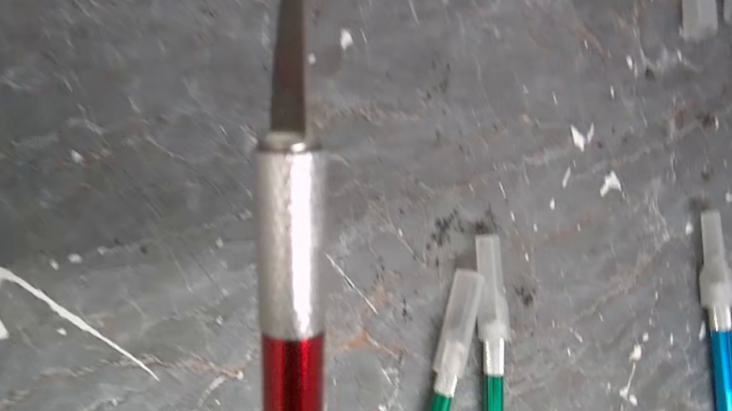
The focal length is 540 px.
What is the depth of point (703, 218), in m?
0.24
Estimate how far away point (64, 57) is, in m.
0.19
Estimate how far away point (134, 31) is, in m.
0.20
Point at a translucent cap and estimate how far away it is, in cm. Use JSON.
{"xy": [455, 340], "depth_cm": 21.6}
